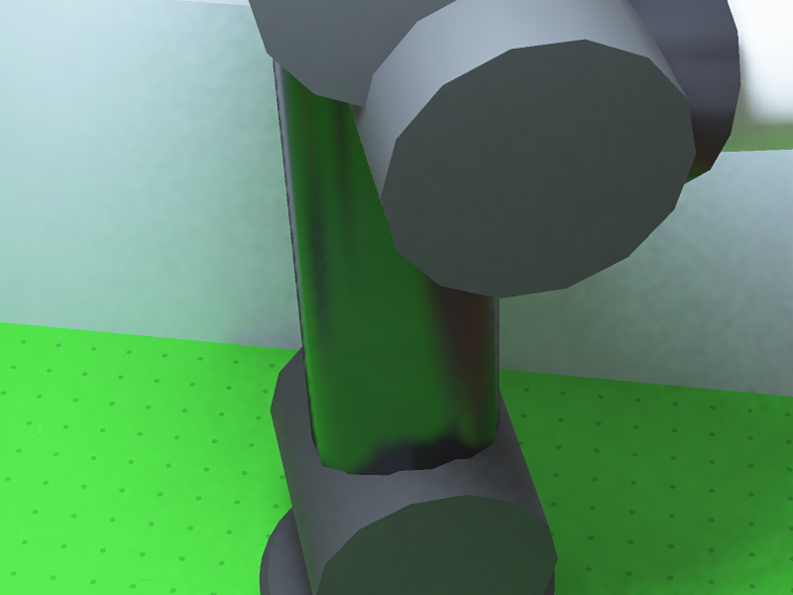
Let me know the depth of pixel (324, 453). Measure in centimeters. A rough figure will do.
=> ~76 cm.
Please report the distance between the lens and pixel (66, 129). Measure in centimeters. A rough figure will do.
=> ~91 cm.
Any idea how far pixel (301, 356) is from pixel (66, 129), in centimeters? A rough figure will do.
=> ~19 cm.
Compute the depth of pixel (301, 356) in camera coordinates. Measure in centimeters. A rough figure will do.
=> ~81 cm.
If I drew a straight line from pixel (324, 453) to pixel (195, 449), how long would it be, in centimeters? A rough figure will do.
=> ~20 cm.
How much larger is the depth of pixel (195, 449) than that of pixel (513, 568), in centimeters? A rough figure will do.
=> ~17 cm.
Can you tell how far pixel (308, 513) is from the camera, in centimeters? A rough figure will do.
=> ~76 cm.
